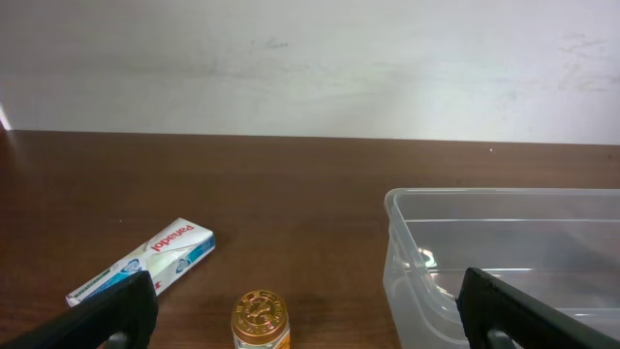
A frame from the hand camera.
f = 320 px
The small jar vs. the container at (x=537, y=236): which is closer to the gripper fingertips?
the small jar
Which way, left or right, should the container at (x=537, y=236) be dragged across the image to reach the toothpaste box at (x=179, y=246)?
left
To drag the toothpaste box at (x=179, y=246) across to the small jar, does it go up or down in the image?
down
